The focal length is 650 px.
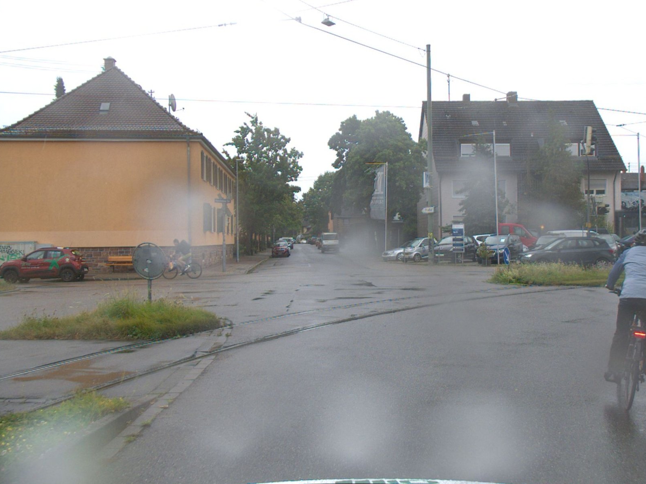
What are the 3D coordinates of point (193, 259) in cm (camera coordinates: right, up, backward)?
(-574, -76, -2926)

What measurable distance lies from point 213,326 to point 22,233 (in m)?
26.4

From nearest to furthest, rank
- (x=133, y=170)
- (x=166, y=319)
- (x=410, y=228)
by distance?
1. (x=166, y=319)
2. (x=133, y=170)
3. (x=410, y=228)

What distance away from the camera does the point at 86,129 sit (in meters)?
34.6

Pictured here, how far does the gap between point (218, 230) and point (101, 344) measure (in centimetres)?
3207

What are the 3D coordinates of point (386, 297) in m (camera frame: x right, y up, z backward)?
(1.66, -1.37, -16.80)

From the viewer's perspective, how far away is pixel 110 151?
1352 inches

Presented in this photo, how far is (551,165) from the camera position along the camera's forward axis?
171ft

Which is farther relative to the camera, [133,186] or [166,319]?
[133,186]

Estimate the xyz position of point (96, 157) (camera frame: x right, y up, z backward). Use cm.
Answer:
(-1172, 418, -3429)

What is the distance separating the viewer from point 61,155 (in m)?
34.2

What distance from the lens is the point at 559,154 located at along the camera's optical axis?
51.9 meters

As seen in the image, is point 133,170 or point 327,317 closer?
point 327,317

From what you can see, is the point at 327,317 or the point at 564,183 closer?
the point at 327,317

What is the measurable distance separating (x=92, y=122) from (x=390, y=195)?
24.8 m

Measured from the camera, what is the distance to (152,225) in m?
34.5

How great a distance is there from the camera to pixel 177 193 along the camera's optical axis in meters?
34.5

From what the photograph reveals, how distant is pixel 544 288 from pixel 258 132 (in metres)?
43.1

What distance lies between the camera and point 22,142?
34.0 metres

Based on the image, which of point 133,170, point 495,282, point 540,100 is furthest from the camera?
point 540,100

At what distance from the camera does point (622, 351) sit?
6.29 m

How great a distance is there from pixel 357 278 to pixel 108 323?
48.2ft

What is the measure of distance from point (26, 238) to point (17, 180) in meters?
2.86
